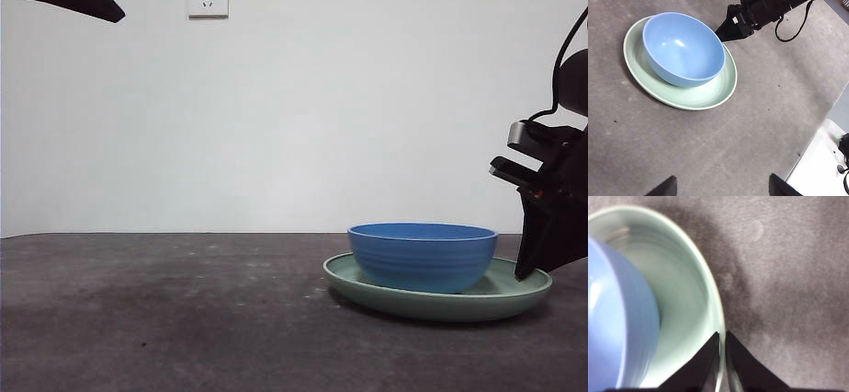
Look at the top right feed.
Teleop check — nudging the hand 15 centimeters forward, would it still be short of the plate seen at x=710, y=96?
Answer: Yes
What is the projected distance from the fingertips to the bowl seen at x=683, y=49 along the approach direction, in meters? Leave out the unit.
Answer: 0.36
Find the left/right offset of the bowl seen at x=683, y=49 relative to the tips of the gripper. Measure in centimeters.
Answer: 8 to the left
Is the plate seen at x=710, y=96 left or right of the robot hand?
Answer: left
